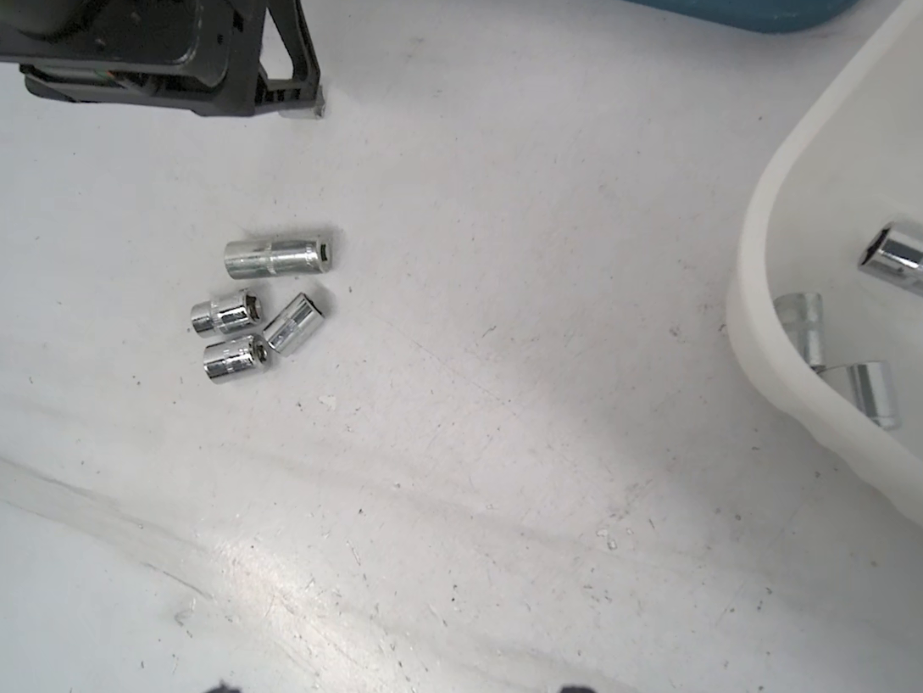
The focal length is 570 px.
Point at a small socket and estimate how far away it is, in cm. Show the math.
Location: (225, 315)
Endpoints: (191, 326), (259, 304)
Apparent size = √((259 − 191)² + (326 − 304)²) = 71 px
Real size ≈ 3.3 cm
Distance from the camera = focal length × real size ÷ apparent size = 570 × 3.3 ÷ 71 = 26.5 cm
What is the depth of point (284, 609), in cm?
24.9
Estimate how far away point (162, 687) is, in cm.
26.2
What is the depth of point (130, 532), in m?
0.28
